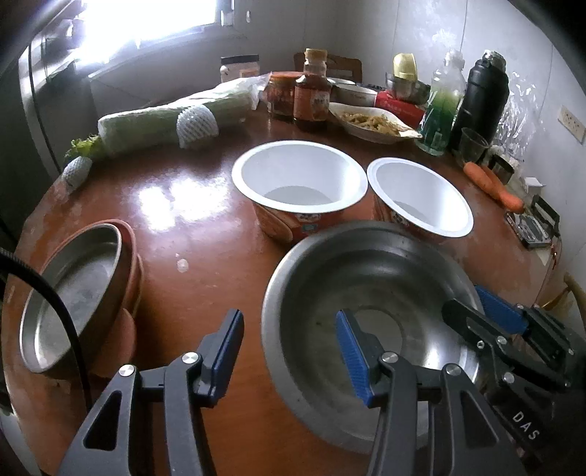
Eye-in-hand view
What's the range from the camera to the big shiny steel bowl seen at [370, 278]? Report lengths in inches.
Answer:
6.3
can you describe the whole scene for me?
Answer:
a dark gripper reaches in over a glossy brown table, with a big metal bowl right in front of it and two white-lined bowls just behind. another metal bowl is tipped on its side at the left, and bottles, jars, a dish of food and a long wrapped green vegetable sit toward the back. bright light comes in from a window at the top left.
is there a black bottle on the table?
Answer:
yes, at the back right
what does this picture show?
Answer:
a robot gripper reaching over a shiny brown table with metal and white bowls, bottles and some food items on it.
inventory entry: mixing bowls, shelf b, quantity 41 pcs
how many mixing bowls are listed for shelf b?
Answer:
the entry lists 41 pcs.
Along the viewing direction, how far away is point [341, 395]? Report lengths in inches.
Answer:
4.6
